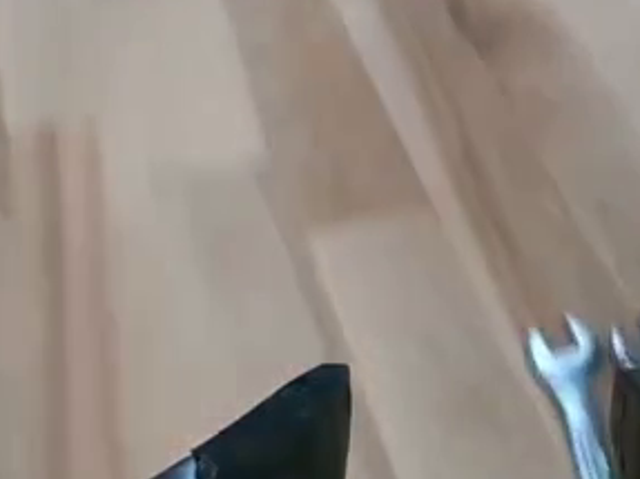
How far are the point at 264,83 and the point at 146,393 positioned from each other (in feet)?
0.425

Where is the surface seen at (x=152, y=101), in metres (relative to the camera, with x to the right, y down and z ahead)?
(-0.060, -0.050, 0.276)

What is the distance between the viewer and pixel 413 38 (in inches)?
11.44

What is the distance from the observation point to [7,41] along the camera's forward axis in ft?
0.974

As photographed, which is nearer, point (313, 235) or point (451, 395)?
point (451, 395)

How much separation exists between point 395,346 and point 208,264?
6.5cm

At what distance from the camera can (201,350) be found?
0.210m

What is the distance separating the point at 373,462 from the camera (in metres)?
0.185

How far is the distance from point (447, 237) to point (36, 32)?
183 millimetres

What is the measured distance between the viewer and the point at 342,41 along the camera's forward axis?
29.1 cm

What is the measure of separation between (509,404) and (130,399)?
10.3 cm

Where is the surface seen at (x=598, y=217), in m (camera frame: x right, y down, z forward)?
(0.095, -0.008, 0.234)

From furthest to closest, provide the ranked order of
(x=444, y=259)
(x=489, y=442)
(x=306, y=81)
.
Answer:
1. (x=306, y=81)
2. (x=444, y=259)
3. (x=489, y=442)

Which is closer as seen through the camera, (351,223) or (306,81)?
(351,223)

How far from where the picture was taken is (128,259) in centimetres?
23.3

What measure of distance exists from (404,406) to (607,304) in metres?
0.072

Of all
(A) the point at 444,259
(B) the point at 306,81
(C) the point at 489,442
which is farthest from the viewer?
(B) the point at 306,81

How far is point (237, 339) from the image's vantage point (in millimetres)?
212

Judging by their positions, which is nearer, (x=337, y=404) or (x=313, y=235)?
(x=337, y=404)

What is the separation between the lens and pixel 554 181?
24.4 centimetres

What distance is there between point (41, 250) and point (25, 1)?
0.127m

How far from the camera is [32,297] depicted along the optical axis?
0.226 meters

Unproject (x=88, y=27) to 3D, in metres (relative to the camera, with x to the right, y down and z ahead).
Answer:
(-0.089, -0.083, 0.300)
